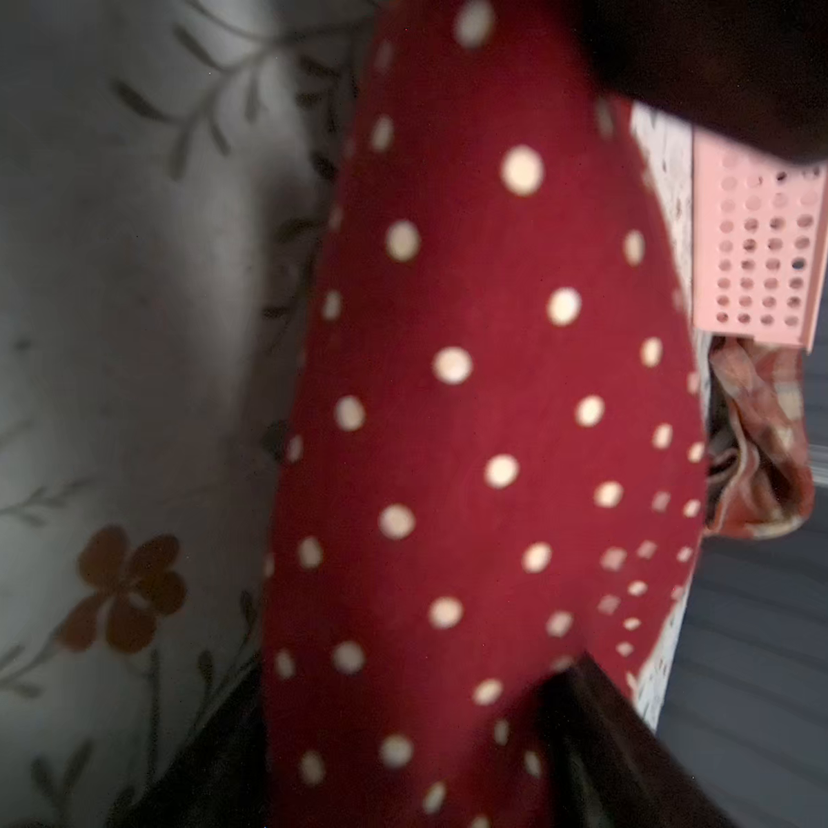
In the gripper's frame of reference, is the cloth at (484, 536) up or down from the jaws' axis, and how much, in cm? Roughly is fine. Don't use digits. -> five centimetres up
